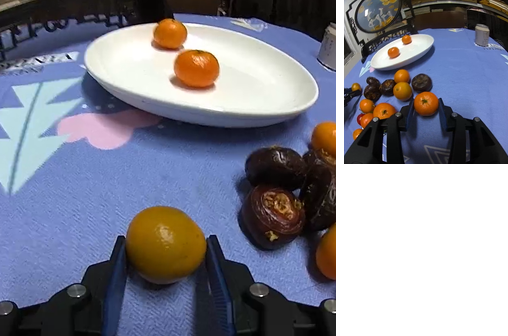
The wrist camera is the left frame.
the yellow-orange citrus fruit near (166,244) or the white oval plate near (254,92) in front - the yellow-orange citrus fruit
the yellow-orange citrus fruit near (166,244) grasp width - 3.7 centimetres
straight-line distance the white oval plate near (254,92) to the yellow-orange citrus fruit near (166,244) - 21.6 centimetres
